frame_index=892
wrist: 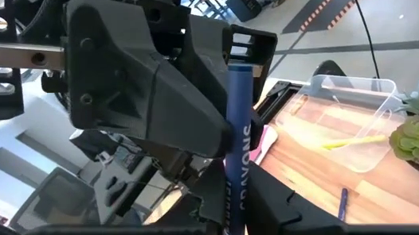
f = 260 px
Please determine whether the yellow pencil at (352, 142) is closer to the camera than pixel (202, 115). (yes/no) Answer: no
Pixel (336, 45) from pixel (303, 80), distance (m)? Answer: about 0.420 m
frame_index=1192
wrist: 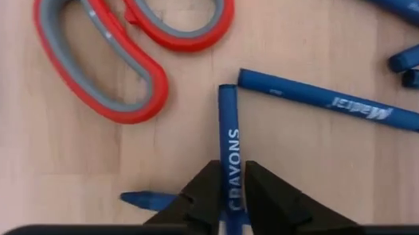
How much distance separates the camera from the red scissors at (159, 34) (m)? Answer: about 0.106 m
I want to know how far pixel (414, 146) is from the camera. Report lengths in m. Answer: about 0.107 m
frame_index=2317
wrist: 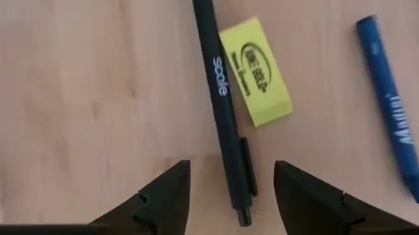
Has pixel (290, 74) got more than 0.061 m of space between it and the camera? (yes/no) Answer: yes
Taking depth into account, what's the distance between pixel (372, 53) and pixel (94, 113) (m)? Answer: about 0.137 m
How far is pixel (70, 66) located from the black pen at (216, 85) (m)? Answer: about 0.082 m
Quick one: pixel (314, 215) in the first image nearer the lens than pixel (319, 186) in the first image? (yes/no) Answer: yes
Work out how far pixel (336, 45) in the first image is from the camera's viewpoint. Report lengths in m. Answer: about 2.275 m
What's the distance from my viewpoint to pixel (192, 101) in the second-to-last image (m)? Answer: about 0.111 m
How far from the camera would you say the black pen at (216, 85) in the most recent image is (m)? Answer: about 0.118 m
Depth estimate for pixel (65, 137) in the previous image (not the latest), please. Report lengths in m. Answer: about 0.113 m
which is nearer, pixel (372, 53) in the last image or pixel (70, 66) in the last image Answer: pixel (372, 53) in the last image
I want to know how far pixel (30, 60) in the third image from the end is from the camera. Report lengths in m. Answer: about 0.117 m
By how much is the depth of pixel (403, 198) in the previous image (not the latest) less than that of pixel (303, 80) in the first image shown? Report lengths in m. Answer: 2.169 m
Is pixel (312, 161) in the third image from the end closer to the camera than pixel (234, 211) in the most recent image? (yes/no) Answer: no
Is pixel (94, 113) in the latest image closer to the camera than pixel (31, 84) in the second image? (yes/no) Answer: no
